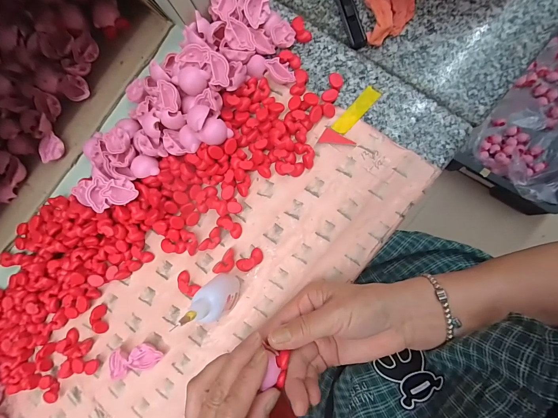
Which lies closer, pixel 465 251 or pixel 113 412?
pixel 113 412

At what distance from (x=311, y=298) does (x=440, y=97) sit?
25.3 cm

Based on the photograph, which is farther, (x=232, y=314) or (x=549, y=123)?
(x=549, y=123)

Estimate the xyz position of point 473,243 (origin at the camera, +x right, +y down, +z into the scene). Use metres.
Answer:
(0.651, 0.117, 0.986)

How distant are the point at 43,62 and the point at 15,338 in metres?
0.335

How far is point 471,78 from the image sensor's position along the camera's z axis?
31.5cm

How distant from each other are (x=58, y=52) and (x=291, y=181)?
12.84 inches

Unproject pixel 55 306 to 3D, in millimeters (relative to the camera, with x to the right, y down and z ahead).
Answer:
(-261, 114, 345)

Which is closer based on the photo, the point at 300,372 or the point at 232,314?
the point at 300,372

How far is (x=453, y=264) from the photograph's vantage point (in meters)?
0.384

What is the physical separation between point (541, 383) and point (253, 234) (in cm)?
24.8

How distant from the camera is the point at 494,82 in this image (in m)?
0.311

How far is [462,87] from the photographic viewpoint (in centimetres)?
31.5

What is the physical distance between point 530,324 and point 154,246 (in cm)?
34.7

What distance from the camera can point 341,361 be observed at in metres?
0.270

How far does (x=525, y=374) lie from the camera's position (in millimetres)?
176

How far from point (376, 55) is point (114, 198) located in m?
0.330

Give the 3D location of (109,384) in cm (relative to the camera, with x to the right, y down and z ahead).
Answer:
(-19.4, 20.1, 33.8)

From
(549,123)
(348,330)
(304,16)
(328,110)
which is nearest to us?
(348,330)

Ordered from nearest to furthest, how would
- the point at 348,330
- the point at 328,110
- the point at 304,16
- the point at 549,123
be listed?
the point at 348,330, the point at 328,110, the point at 304,16, the point at 549,123

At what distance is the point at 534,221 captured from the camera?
924 mm

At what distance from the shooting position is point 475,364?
0.215m

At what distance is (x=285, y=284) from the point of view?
31.7 centimetres
